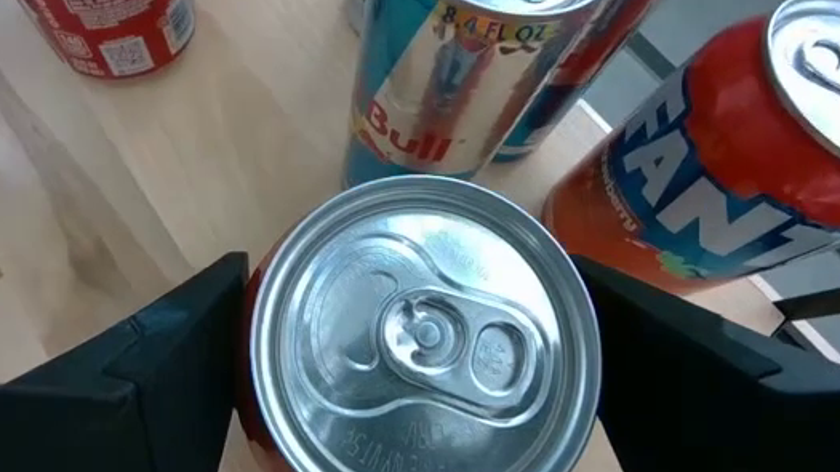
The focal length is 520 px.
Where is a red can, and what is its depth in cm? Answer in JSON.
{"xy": [732, 183], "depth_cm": 12.9}
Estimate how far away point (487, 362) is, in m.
0.081
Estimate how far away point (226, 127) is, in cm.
23.3
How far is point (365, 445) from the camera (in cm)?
7.3
